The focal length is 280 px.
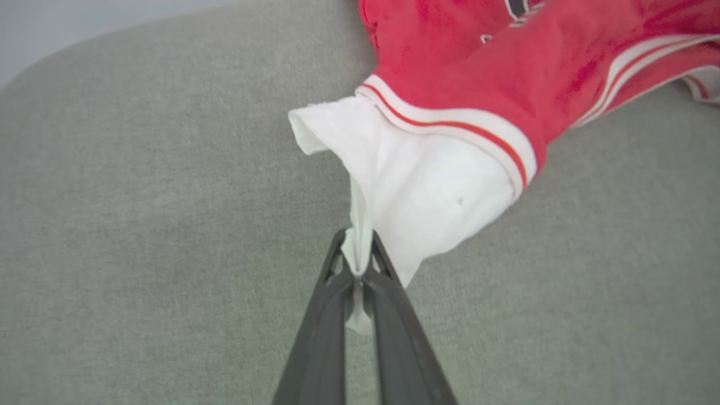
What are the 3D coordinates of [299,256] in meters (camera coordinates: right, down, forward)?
(-0.035, 0.039, 0.171)

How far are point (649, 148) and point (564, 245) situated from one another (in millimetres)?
96

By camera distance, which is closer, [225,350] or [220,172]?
[225,350]

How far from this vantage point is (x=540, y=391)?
146 mm

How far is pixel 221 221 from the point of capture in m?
0.18

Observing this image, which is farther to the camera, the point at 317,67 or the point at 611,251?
the point at 317,67

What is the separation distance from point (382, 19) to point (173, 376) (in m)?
0.26

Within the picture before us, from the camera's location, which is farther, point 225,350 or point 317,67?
point 317,67

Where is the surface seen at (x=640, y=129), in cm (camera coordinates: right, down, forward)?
(19.5, -4.5, 17.9)

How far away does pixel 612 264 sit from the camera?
0.518 feet

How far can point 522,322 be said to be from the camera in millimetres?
154

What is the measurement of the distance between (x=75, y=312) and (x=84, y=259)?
3.5 centimetres

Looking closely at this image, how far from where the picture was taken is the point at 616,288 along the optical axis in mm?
155

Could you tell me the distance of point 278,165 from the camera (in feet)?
0.62

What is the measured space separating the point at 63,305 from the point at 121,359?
0.191ft

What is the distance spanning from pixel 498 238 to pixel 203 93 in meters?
0.23

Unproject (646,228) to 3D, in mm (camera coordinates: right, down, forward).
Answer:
(179, 21, 162)

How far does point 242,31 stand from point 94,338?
0.24 m

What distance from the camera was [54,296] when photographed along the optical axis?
175 mm

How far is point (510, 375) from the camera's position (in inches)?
5.85

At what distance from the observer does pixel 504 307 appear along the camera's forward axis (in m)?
0.16
